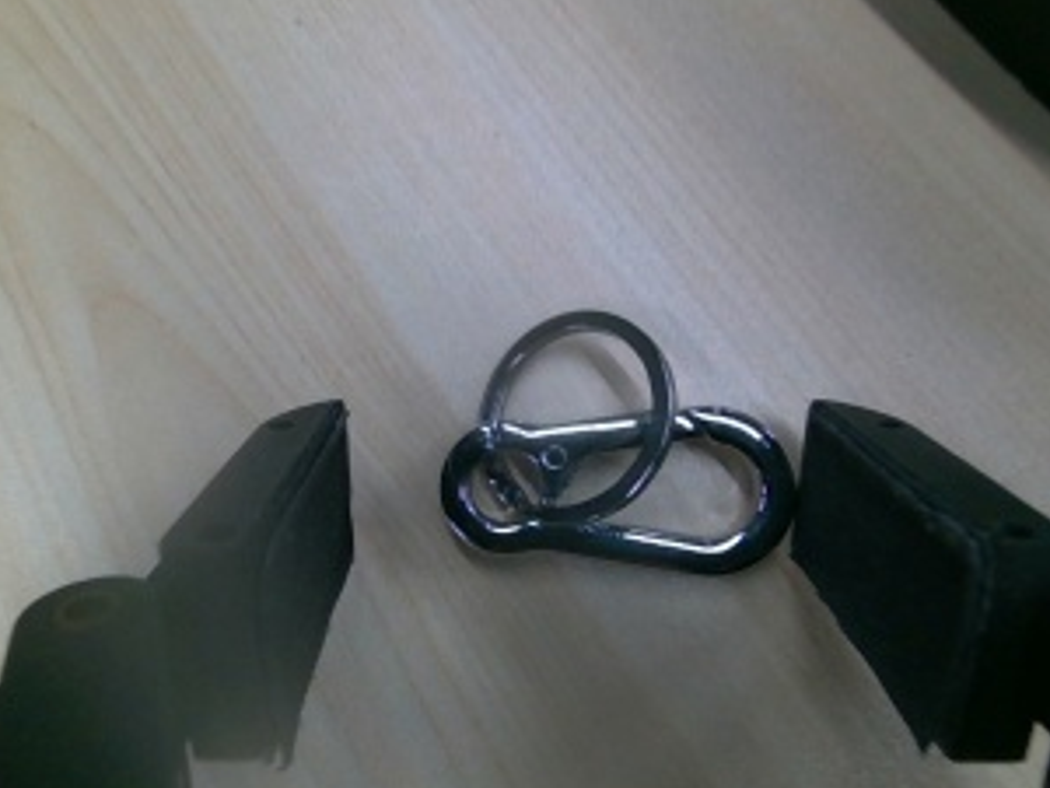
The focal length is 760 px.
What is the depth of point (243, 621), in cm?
6.6
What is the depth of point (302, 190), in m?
0.124
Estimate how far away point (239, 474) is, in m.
0.078
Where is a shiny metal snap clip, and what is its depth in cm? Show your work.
Location: (547, 523)
Edge pixels: (479, 425), (785, 456)
Apparent size = sqrt((785 - 479)^2 + (456 - 425)^2) = 308 px
Actual size ≈ 4.4 cm
Distance = focal length * actual size / apparent size = 760 * 4.4 / 308 = 10.9 cm
